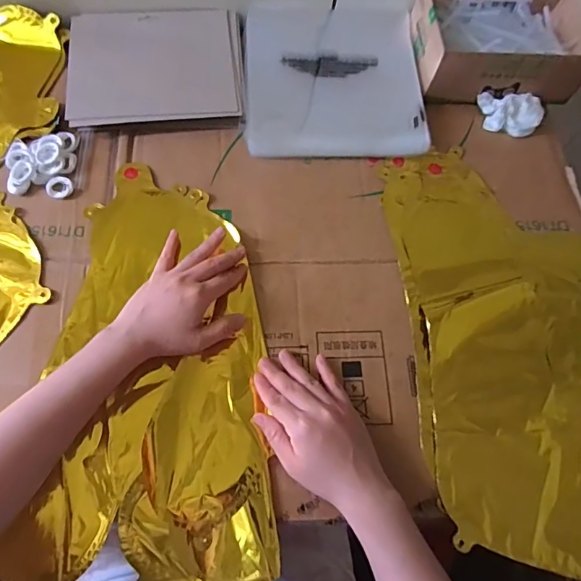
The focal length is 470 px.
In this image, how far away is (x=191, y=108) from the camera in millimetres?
564

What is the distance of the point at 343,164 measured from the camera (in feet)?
1.82

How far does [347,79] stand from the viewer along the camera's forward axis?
1.945 ft

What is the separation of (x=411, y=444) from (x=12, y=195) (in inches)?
18.76

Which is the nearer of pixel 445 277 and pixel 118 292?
pixel 118 292

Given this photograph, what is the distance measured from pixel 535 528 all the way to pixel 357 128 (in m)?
0.44

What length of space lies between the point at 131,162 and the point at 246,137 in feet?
0.43

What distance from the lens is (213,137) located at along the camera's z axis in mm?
547

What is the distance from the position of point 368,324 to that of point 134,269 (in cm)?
24.2

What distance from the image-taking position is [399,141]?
56.3 cm

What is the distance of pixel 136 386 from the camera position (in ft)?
1.42

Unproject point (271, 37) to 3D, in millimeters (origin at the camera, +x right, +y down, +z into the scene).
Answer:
(-27, -312, 599)

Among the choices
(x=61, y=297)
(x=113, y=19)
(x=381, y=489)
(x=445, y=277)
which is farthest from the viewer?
(x=113, y=19)

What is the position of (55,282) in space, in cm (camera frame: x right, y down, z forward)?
(-23.8, -0.8, 45.3)

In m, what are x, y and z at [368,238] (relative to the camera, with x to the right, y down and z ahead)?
(0.079, -0.055, 0.518)

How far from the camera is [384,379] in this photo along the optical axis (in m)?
0.47

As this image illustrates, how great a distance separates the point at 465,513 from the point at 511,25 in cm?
54.6

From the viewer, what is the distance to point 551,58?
0.57 metres

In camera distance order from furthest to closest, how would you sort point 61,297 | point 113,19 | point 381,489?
point 113,19 → point 61,297 → point 381,489

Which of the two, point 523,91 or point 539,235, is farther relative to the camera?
point 523,91

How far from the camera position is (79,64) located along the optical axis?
0.54 meters

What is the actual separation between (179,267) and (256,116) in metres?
0.21
